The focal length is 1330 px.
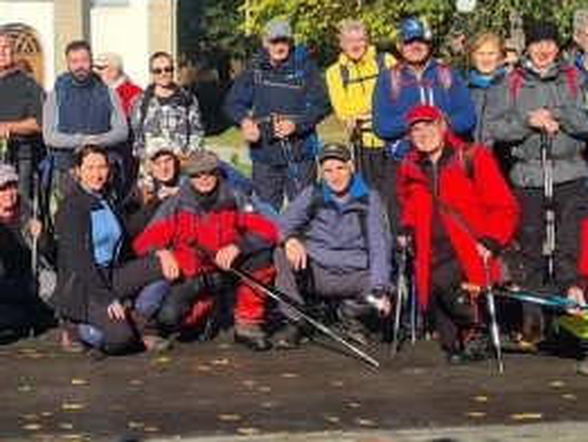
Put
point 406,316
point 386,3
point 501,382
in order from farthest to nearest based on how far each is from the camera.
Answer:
point 386,3 → point 406,316 → point 501,382

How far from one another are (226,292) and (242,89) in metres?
1.87

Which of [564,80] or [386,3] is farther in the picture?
[386,3]

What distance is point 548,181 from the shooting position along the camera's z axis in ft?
30.5

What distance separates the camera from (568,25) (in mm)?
30886

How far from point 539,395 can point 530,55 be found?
2699mm

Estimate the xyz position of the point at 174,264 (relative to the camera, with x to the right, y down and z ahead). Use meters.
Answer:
(-0.79, 0.29, 8.83)

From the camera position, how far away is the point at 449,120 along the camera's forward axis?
9895 millimetres

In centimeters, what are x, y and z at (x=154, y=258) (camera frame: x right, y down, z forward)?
(-93, 25, 893)

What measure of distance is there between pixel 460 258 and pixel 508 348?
0.76m

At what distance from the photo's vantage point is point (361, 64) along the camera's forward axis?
1050 centimetres

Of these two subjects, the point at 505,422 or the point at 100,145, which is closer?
the point at 505,422

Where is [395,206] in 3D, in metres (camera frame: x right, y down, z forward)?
(0.70, -0.11, 9.63)

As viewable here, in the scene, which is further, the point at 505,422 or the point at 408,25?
the point at 408,25

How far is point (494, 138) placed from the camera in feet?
31.2

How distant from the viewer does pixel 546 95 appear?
9.34 meters

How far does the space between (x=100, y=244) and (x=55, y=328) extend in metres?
1.14

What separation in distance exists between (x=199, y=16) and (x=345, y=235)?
44806mm

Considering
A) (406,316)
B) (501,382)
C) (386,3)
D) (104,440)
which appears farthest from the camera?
(386,3)

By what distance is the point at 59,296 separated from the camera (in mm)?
8898

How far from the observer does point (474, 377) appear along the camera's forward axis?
831cm

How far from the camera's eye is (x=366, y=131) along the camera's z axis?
10.6 metres

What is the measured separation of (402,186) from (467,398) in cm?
188
